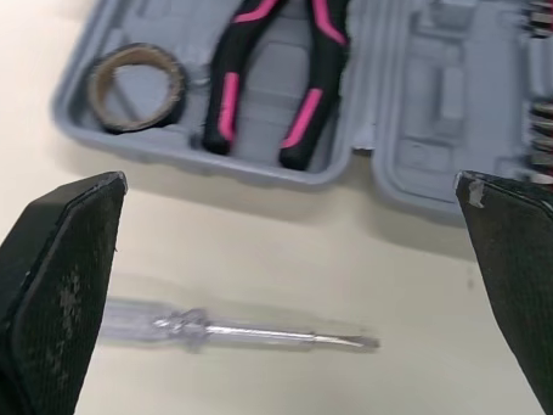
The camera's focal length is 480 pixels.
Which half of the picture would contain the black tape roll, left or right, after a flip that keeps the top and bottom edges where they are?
Right
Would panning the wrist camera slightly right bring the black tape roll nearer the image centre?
No
